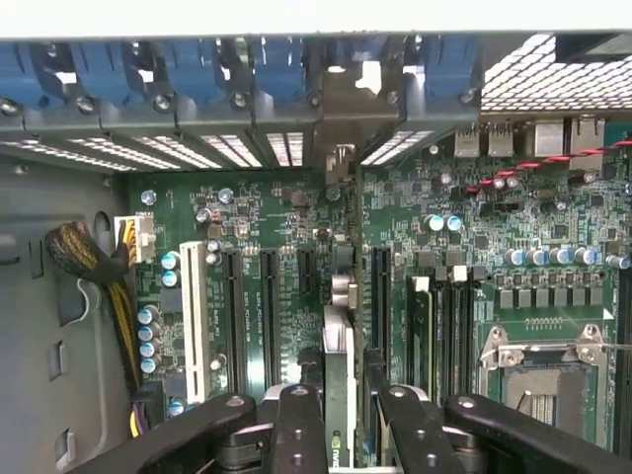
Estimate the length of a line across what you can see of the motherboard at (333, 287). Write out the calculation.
Real size ≈ 27.5 cm
Opposite edges: (137, 279), (619, 300)
Size in the image = √((619 - 137)² + (300 - 279)²) = 482 px
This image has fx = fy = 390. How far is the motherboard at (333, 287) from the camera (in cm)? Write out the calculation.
Distance = focal length · real size / size in the image = 390 · 27.5 / 482 = 22.3 cm
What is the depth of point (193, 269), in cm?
20.1
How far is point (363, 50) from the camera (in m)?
0.098
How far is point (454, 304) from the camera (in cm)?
21.5
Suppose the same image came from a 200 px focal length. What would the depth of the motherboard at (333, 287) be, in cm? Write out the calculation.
Distance = focal length · real size / size in the image = 200 · 27.5 / 482 = 11.4 cm
